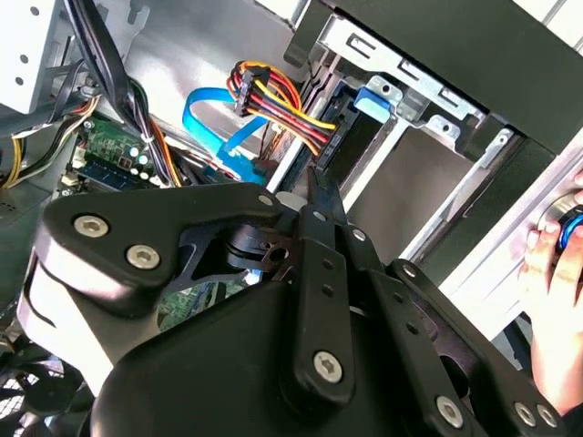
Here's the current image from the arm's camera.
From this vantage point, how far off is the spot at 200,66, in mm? Around 303 millimetres.
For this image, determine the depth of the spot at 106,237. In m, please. 0.074 metres or so.
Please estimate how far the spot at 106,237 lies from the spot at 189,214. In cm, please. Estimated: 2.4 centimetres.
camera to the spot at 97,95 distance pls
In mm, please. It's 276 millimetres away.
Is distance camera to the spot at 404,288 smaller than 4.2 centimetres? Nope.
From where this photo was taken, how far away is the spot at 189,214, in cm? 9.4 centimetres from the camera.
